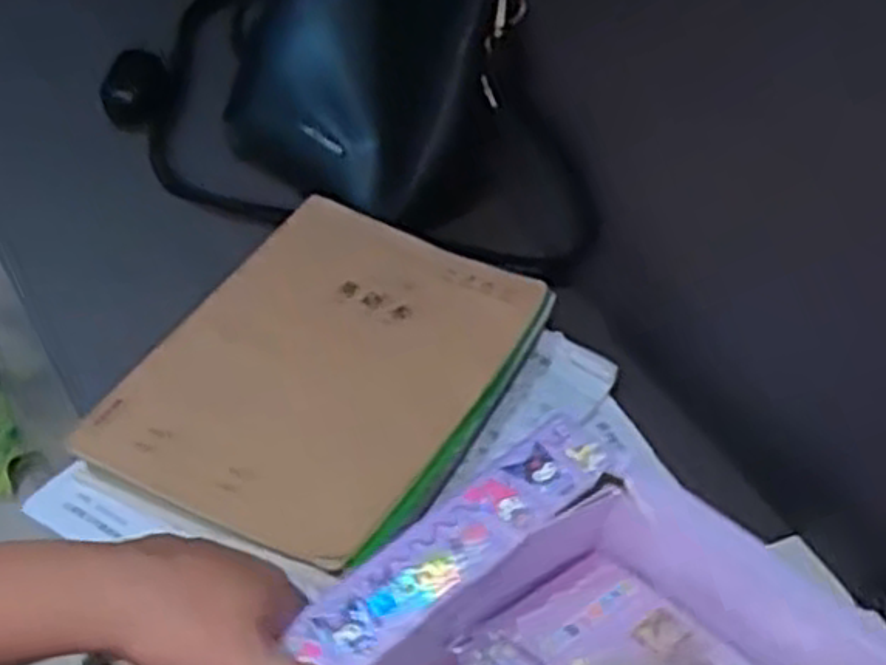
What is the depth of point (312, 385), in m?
0.614
